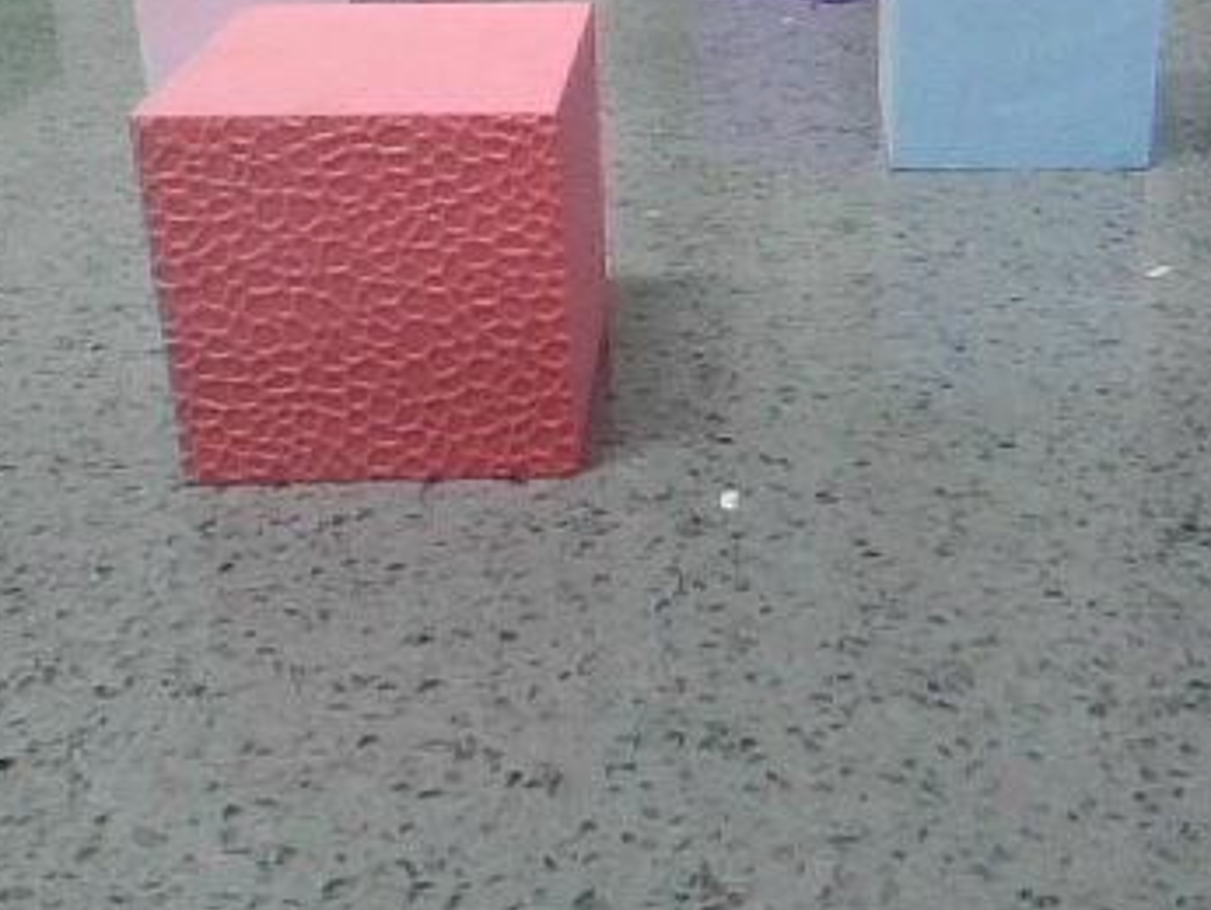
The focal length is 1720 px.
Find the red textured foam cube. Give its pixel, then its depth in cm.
(369, 229), 24.9 cm
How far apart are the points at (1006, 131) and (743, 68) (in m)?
0.187
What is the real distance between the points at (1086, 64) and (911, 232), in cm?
5.6
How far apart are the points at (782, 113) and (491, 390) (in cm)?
30.7
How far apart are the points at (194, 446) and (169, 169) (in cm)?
4.4
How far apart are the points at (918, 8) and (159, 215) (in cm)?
18.2
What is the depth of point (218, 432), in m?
0.261
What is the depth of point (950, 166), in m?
0.391
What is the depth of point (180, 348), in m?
0.256
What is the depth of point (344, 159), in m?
0.245
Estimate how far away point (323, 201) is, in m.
0.247
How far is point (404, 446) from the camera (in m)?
0.262
